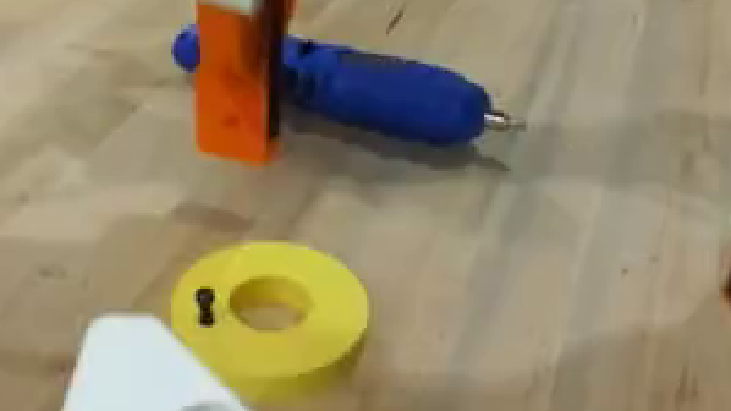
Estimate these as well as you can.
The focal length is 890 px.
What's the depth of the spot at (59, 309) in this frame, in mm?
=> I'd estimate 405 millimetres.
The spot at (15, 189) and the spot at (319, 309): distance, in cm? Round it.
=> I'd say 20 centimetres.
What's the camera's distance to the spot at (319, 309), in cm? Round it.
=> About 40 centimetres from the camera.
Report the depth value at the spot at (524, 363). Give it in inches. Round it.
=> Looks like 16 inches.
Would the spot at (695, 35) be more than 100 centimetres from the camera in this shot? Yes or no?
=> No.
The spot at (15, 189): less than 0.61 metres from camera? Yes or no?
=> Yes.
